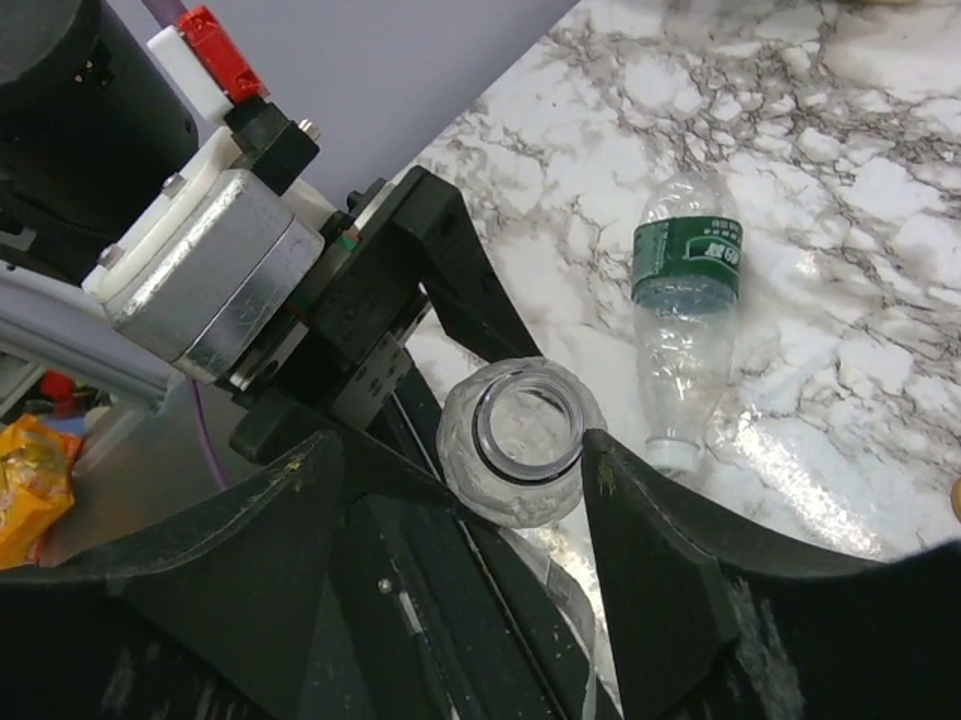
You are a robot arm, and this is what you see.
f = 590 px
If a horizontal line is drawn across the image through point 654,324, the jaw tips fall below it.
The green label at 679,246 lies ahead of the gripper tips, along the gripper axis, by 24 centimeters.
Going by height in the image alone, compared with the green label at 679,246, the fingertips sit lower.
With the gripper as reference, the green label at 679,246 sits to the right.
